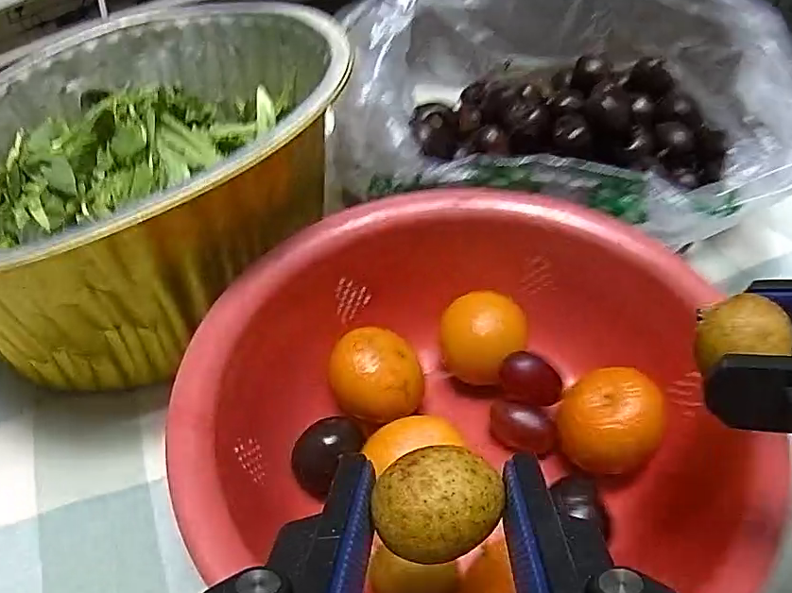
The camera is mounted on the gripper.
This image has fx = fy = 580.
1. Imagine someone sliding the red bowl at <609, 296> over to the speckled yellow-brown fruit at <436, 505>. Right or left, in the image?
left
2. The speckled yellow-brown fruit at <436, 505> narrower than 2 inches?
Yes.
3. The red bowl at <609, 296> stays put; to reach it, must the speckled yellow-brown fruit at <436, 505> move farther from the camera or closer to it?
farther
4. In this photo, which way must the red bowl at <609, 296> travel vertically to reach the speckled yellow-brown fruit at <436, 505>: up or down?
down
